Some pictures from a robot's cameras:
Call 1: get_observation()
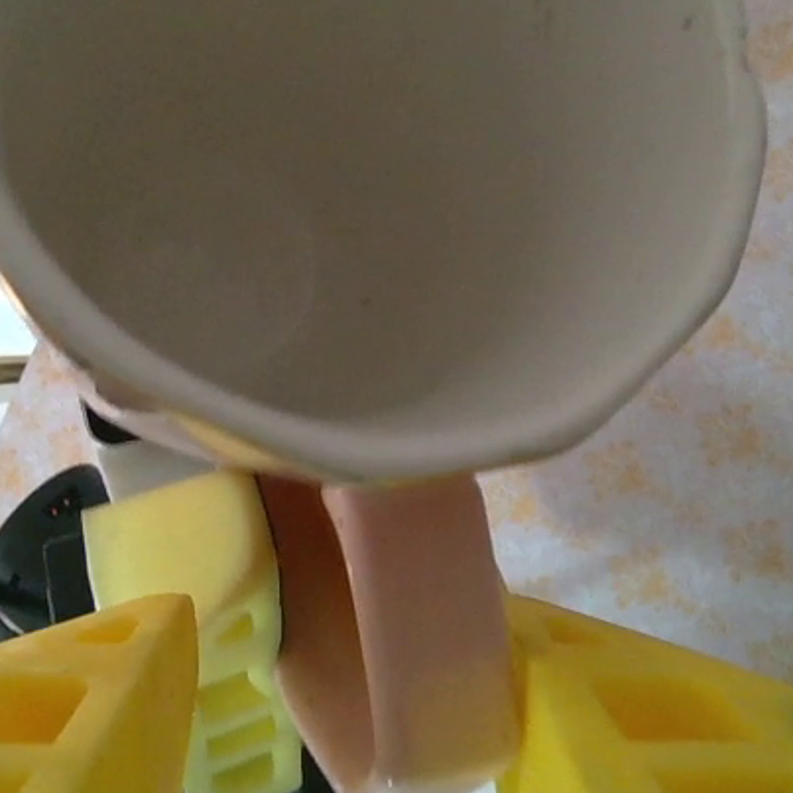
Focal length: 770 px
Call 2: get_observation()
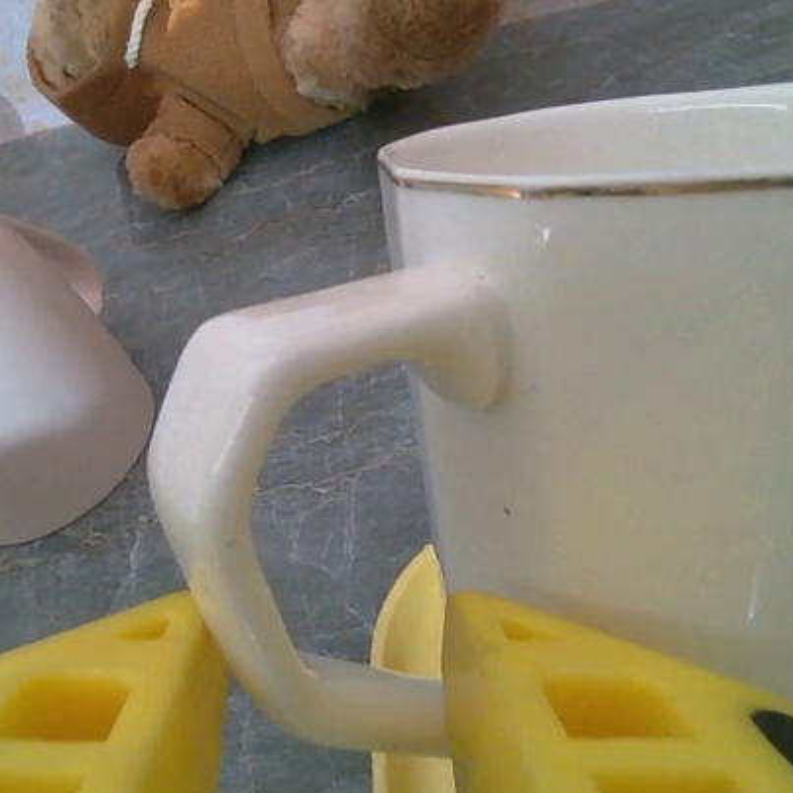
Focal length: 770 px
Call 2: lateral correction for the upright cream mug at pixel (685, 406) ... 0.033 metres to the right
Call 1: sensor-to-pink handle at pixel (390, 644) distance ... 0.072 metres
